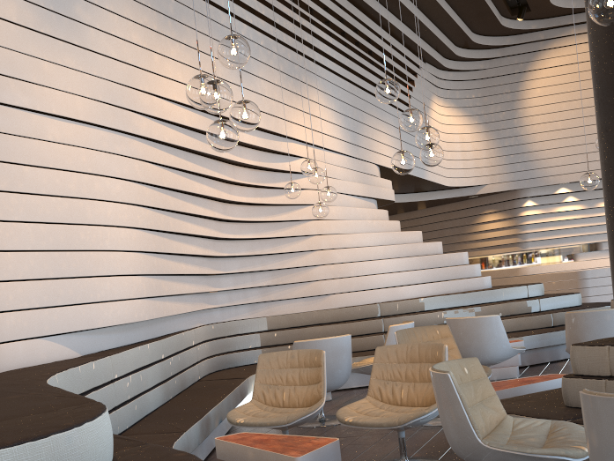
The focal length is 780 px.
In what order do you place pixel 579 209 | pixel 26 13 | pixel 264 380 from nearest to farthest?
1. pixel 26 13
2. pixel 264 380
3. pixel 579 209

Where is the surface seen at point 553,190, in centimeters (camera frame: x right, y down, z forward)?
(505, -78, 1664)

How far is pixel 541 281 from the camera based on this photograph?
1693cm

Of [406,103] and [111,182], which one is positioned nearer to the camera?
[111,182]

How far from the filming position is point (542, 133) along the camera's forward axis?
1649cm

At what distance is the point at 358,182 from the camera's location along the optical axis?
10858 mm

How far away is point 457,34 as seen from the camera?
1536 cm

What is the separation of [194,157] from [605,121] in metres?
3.66

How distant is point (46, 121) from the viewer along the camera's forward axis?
16.6ft

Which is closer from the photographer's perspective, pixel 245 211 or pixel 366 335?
pixel 245 211

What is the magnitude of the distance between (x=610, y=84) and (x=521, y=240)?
12932mm

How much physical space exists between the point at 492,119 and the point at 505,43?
148 cm

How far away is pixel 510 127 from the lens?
16.6 metres

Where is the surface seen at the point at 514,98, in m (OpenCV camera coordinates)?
(4.19, -2.65, 16.63)

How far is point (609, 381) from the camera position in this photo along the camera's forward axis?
14.3 feet

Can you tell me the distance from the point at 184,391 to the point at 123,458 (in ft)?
15.2

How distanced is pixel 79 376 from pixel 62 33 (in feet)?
7.99

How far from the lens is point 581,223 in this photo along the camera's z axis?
672 inches

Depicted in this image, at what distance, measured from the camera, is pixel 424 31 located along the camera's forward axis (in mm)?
14247

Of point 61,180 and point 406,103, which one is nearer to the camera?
point 61,180

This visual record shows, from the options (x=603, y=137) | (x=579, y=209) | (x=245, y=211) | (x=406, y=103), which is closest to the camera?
(x=603, y=137)

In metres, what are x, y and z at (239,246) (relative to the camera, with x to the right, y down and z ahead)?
(-0.75, 0.18, 8.55)

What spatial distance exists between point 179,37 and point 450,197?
1079 centimetres
